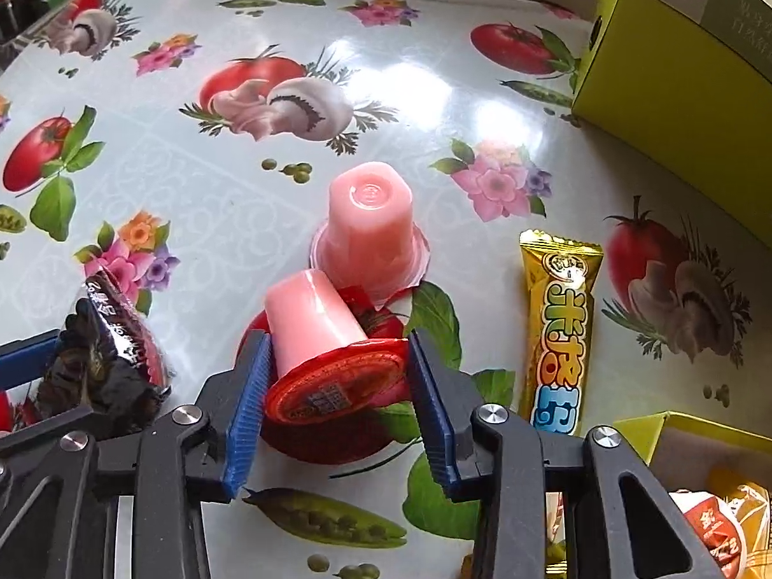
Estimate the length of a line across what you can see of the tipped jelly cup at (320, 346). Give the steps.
Actual size ≈ 4.0 cm
Edges: (273, 346), (407, 346)
Apparent size = 407 − 273 = 134 px
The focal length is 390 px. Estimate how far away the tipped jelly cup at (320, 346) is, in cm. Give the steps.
Depth = focal length × actual size / apparent size = 390 × 4.0 / 134 = 11.6 cm
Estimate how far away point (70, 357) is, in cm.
11.4
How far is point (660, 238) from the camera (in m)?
0.155
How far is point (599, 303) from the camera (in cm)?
14.1
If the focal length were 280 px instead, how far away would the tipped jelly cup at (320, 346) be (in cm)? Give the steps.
Depth = focal length × actual size / apparent size = 280 × 4.0 / 134 = 8.4 cm
